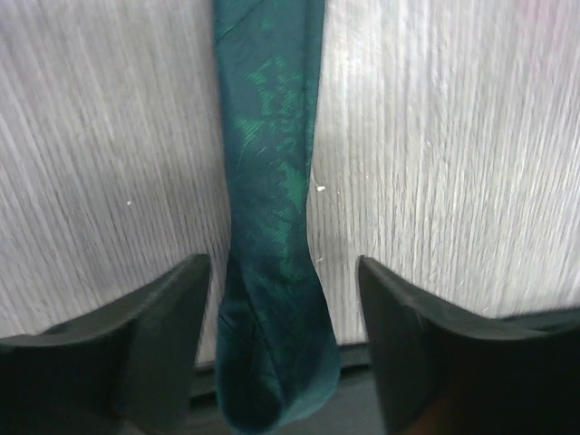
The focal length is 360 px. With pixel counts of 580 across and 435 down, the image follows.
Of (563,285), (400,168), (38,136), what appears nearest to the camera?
(38,136)

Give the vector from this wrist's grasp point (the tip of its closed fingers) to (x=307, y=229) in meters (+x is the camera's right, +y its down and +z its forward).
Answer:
(0.011, -0.014, 0.008)

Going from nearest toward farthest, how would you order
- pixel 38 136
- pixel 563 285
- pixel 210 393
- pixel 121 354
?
pixel 121 354 → pixel 38 136 → pixel 210 393 → pixel 563 285

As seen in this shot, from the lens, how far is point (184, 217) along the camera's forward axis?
5.77 inches

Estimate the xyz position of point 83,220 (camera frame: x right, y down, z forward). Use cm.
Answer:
(-8.2, 0.0, 14.1)

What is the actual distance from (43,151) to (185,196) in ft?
0.172

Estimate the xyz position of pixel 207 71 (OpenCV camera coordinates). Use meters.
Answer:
(-0.030, -0.053, 0.127)

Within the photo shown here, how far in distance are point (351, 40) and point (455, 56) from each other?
43 mm

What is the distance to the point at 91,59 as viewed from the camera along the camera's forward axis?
0.120m

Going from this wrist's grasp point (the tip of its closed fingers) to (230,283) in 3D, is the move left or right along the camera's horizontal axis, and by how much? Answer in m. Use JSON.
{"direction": "left", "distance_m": 0.021}

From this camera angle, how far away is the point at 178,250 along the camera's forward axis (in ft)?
0.498

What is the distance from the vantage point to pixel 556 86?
0.150 m

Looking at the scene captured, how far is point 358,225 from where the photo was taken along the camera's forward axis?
161 mm

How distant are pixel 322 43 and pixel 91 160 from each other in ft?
0.315

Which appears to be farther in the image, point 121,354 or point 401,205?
point 401,205

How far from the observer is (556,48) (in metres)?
0.143

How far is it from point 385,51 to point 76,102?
0.114 metres

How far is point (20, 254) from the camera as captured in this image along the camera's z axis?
5.58 inches

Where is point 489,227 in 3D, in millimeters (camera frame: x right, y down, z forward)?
(97, 4, 173)

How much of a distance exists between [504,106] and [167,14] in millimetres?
137

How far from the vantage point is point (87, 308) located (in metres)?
0.156

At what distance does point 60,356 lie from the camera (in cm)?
5.2

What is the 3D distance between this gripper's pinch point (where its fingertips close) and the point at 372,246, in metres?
0.045

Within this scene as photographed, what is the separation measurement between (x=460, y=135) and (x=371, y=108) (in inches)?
1.70

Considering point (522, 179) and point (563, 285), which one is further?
point (563, 285)

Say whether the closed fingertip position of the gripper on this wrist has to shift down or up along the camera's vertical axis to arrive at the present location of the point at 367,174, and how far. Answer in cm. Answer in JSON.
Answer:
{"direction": "up", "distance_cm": 3.7}

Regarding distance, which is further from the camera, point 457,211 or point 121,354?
point 457,211
